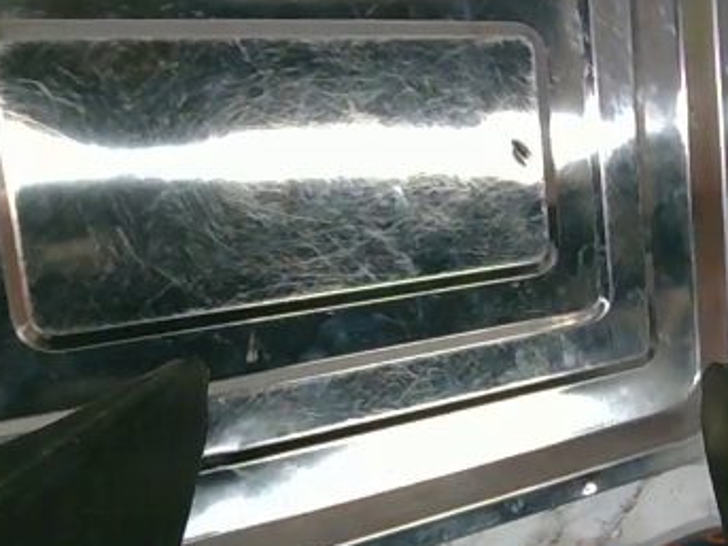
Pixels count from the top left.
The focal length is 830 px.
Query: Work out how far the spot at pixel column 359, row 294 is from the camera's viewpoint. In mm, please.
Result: The depth is 277mm.
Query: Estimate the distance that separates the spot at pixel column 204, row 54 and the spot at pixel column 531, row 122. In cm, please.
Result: Approximately 11.5cm.
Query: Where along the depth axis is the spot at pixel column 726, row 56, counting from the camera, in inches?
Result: About 12.5in.
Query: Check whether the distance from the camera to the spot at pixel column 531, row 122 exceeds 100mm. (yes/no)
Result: Yes.
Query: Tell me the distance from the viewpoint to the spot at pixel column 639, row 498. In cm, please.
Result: Its depth is about 32.7cm.
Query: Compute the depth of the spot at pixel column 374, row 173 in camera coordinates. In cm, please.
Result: 27.6cm.
